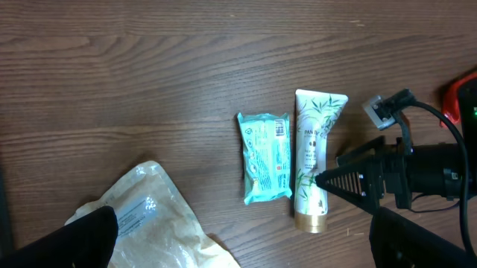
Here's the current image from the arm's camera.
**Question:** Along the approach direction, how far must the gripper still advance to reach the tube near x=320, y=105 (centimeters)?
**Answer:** I'd say 27.2 centimeters.

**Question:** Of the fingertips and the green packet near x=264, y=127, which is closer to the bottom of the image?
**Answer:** The fingertips are nearer the bottom of the image than the green packet near x=264, y=127.

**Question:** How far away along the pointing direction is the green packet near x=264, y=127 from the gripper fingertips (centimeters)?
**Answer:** Still 24.5 centimeters.

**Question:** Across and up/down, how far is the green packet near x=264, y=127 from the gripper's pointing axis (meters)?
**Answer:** In the gripper's frame, pointing the fingers straight at the green packet near x=264, y=127 calls for a shift of 0.035 meters right and 0.071 meters down.

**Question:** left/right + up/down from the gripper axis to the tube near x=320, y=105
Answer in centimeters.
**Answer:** To line the gripper up with the tube near x=320, y=105 in its own frame, it should move 12.0 centimeters right and 4.7 centimeters down.

